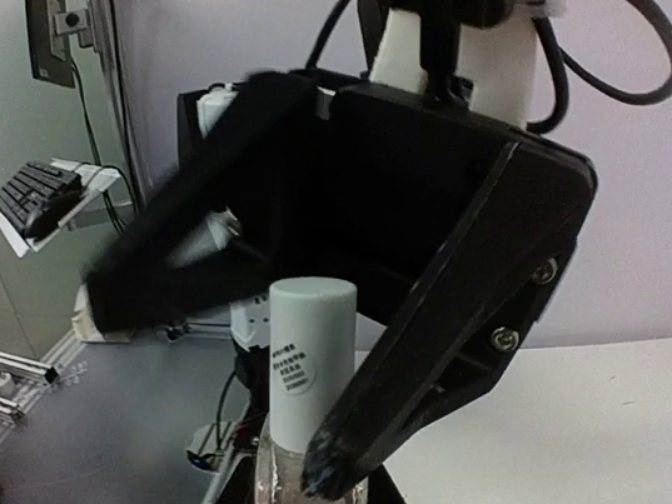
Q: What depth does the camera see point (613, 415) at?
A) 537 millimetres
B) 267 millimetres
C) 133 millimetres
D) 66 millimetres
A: A)
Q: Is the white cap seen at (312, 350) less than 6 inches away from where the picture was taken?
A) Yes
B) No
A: A)
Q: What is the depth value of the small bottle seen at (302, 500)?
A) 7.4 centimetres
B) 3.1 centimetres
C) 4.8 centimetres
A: A)
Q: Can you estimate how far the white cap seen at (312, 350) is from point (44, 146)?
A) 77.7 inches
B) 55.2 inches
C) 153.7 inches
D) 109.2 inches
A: B)
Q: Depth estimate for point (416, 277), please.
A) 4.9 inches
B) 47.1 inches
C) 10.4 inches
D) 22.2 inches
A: A)
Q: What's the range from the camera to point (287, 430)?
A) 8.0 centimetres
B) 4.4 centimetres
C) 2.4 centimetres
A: A)
